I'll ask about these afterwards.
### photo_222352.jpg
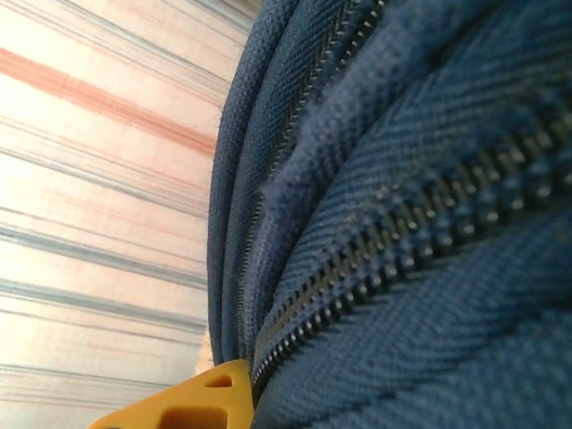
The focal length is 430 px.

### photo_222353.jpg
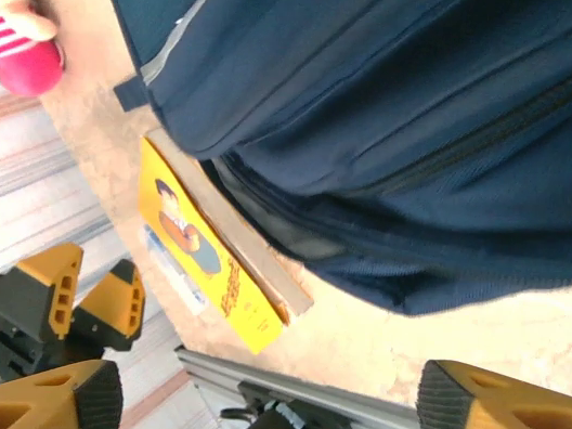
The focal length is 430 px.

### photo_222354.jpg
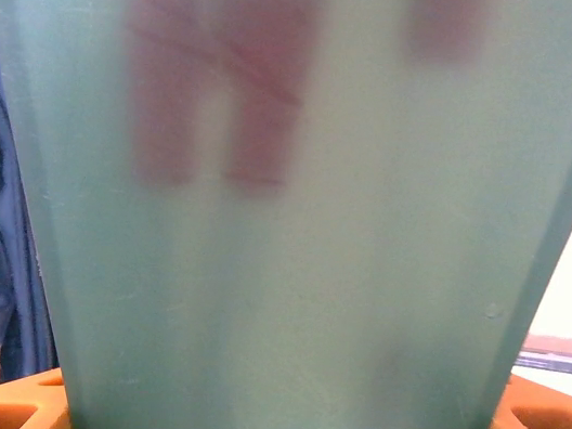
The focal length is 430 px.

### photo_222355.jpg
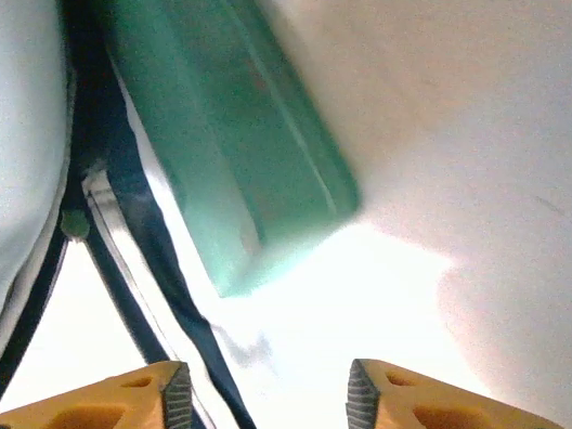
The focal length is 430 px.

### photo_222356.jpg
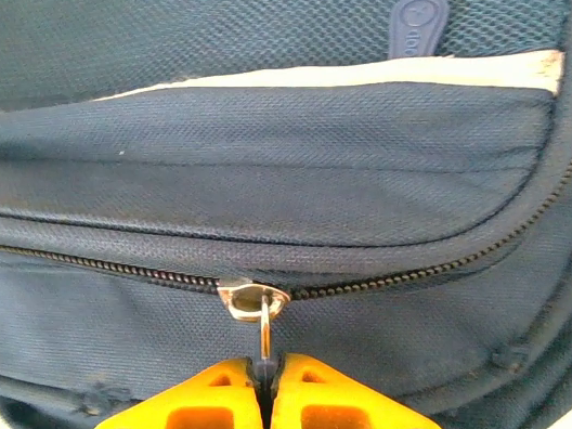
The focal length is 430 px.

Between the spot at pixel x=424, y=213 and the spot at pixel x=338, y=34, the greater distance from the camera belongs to the spot at pixel x=338, y=34.
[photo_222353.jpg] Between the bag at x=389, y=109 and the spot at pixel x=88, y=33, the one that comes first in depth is the bag at x=389, y=109.
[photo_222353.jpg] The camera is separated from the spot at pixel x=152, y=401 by 28 inches.
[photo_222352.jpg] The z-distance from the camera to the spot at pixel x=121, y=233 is 26 inches.
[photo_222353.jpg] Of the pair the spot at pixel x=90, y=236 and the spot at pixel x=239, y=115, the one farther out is the spot at pixel x=90, y=236.
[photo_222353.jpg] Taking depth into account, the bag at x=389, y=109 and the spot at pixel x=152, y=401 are 28 inches apart.
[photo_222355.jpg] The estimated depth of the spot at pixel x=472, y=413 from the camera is 3 inches.
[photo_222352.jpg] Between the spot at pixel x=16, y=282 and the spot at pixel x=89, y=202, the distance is 6 inches.
